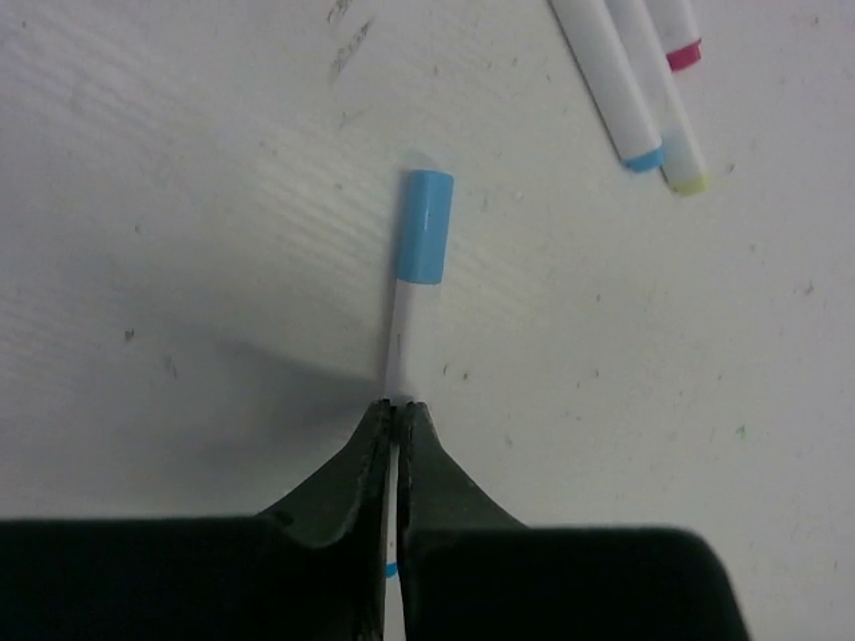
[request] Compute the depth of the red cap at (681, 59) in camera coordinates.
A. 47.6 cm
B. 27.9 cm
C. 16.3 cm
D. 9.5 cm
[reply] C. 16.3 cm
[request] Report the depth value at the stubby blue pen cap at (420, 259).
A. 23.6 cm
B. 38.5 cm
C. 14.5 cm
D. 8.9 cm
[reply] C. 14.5 cm
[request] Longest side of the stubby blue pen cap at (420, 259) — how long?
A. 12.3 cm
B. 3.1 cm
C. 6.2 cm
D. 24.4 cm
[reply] B. 3.1 cm
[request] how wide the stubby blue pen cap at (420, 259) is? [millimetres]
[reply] 13 mm
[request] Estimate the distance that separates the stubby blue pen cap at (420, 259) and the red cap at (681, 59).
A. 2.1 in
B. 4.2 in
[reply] B. 4.2 in
